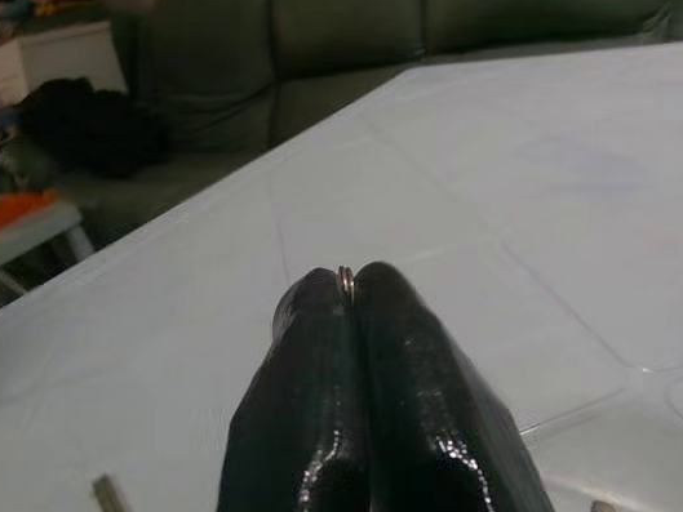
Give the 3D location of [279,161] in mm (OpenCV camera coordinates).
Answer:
(-53, -79, 438)

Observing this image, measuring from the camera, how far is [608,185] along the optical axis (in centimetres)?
29.8

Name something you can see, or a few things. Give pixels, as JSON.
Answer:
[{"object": "key ring", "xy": [345, 279]}]

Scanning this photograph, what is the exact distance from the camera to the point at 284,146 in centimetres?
47.8

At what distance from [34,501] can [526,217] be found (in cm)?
24.4

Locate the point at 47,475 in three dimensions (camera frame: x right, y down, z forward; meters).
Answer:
(-0.095, 0.071, 0.162)

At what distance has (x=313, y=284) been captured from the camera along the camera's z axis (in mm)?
87

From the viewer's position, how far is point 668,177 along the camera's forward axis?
0.967 feet

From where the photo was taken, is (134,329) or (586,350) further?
(134,329)

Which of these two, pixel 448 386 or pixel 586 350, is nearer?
pixel 448 386

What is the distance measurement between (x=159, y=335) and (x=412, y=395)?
0.185 m

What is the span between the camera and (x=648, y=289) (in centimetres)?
20.9

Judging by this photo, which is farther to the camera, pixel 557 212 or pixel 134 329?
pixel 557 212

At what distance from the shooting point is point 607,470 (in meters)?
0.142

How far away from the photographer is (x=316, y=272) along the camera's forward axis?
0.313ft

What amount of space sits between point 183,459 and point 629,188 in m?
0.261

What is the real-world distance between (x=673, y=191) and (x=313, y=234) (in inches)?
7.43

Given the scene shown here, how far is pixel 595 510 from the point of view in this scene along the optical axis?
0.436 feet
